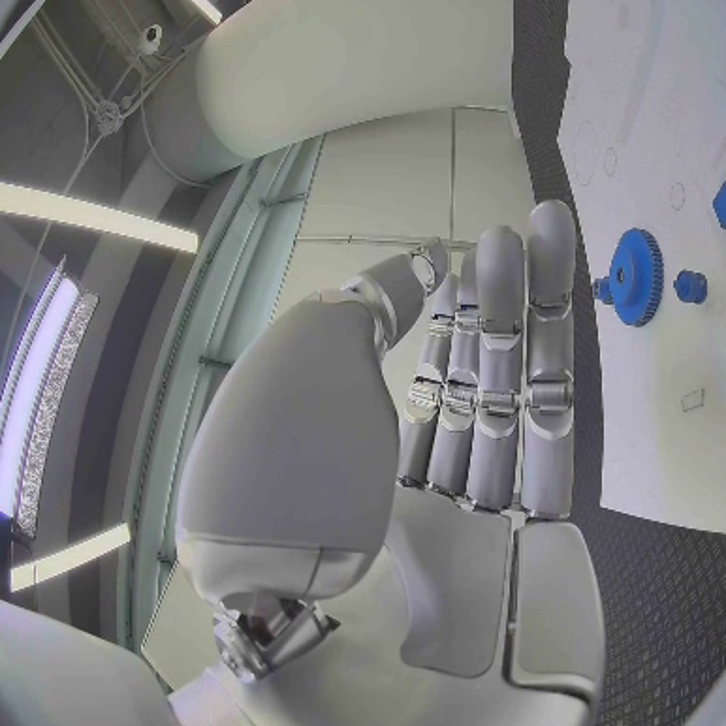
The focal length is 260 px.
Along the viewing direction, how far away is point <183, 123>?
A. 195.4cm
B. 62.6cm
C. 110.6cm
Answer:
C. 110.6cm
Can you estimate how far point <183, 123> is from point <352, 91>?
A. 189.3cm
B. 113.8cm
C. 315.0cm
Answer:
B. 113.8cm
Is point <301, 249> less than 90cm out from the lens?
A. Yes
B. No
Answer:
B. No
